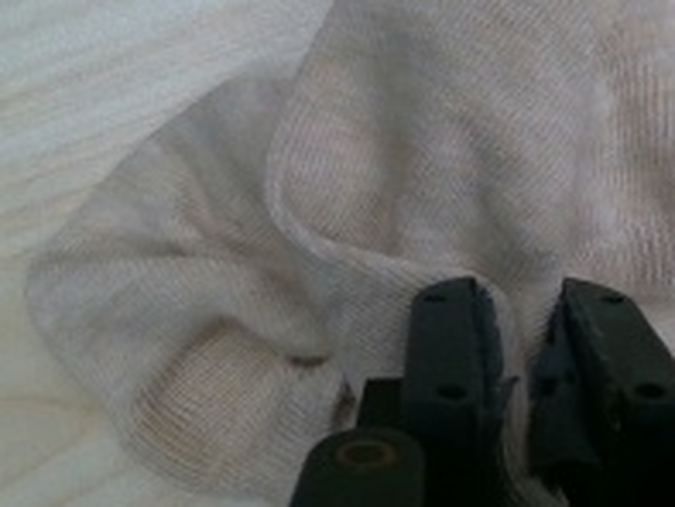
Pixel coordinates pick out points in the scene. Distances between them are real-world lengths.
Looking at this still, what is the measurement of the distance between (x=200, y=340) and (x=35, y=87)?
0.056 metres

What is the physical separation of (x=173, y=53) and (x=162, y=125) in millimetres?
14

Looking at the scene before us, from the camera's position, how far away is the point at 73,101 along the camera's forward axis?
13.5 centimetres

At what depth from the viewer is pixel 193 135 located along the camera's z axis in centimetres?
11.8

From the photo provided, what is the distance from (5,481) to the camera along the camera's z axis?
0.136 metres

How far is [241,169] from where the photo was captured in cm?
11.1

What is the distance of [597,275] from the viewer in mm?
102

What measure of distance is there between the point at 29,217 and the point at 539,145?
8.8 cm

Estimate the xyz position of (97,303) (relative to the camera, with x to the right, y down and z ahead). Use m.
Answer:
(-0.033, 0.007, 0.110)

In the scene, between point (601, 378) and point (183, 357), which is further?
point (183, 357)

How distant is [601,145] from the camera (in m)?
0.097

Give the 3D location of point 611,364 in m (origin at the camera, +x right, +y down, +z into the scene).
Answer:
(0.029, 0.012, 0.075)

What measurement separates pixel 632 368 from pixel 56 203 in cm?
10.1

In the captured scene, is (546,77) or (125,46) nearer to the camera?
(546,77)

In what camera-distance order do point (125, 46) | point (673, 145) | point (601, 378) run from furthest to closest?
point (125, 46)
point (673, 145)
point (601, 378)

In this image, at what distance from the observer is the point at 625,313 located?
0.085 m

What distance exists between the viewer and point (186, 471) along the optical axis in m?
0.110

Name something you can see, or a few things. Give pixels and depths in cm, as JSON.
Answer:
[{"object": "sock", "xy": [481, 186], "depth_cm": 9.3}]
